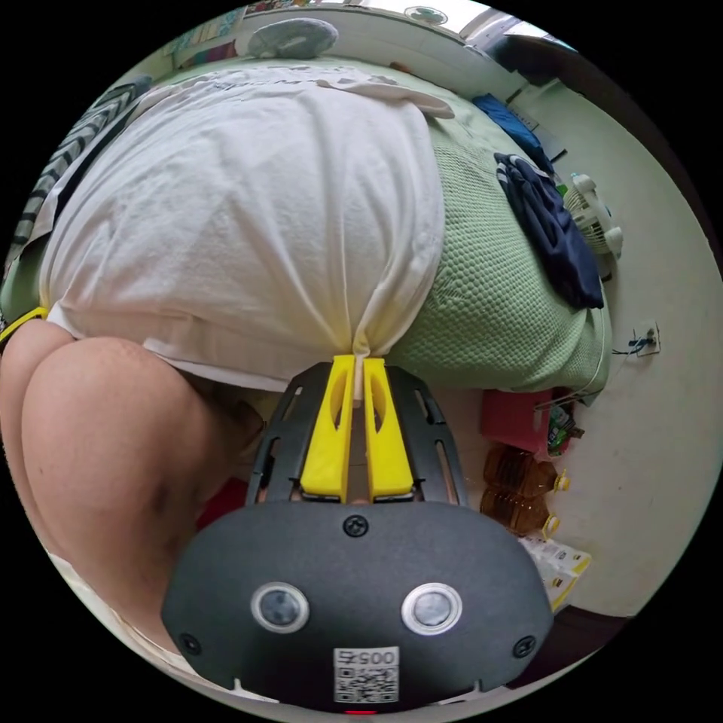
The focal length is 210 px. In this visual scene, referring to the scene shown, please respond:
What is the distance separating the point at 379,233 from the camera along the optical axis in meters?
0.133

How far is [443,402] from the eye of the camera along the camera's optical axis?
2.392 ft

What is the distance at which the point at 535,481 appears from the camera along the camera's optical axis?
0.553 m

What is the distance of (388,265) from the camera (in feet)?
0.455

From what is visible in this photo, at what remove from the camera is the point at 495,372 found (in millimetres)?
216

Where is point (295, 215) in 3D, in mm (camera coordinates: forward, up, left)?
(114, 98, 44)

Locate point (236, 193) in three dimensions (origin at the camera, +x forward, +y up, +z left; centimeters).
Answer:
(10.1, 11.8, 8.8)

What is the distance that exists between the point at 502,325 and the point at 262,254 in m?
0.225

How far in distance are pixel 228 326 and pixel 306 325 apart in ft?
0.195

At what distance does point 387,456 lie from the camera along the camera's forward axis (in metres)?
0.069

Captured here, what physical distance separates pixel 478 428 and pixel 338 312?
85.5 cm

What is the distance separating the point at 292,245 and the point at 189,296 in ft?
0.266

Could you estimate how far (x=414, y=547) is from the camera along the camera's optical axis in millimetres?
39

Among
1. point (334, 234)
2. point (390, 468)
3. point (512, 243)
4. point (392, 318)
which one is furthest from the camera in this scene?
point (512, 243)

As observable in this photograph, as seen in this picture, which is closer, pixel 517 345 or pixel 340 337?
pixel 340 337

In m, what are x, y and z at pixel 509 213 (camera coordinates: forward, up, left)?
(0.211, 0.216, -0.210)

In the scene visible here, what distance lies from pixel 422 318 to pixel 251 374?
14.6cm

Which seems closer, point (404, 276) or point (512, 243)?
point (404, 276)

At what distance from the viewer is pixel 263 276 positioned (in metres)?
0.122

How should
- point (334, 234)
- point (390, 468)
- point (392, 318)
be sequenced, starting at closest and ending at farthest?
point (390, 468) < point (334, 234) < point (392, 318)

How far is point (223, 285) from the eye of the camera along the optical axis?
4.60 inches

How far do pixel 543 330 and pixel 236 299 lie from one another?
0.322 m

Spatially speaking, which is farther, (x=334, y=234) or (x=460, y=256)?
(x=460, y=256)
